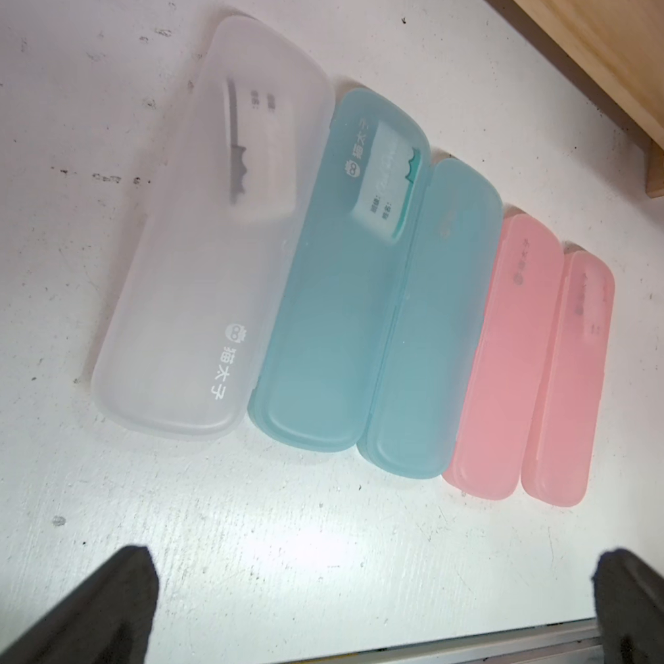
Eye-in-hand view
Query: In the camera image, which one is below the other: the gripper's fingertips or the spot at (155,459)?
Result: the gripper's fingertips
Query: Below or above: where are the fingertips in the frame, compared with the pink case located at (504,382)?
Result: below
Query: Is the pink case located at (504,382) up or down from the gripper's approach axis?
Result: down
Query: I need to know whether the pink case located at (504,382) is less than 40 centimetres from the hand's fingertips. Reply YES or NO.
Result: YES
